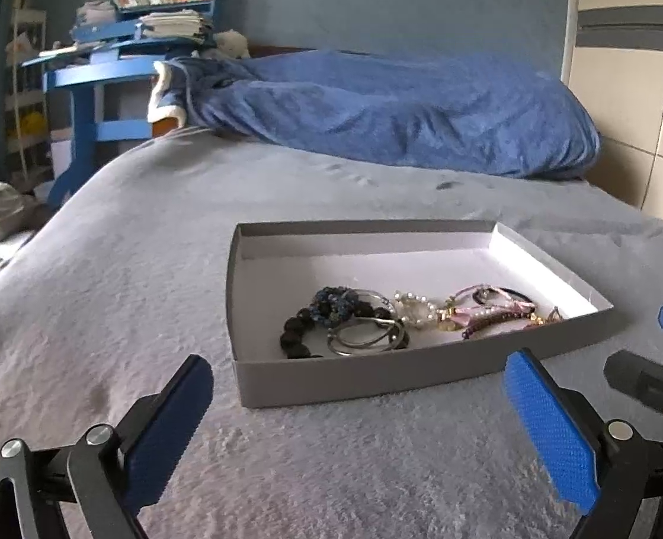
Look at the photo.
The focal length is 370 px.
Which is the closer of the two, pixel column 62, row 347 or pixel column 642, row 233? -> Pixel column 62, row 347.
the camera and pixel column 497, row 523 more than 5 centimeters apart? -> Yes.
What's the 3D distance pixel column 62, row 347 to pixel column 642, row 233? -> 91.5 centimeters.
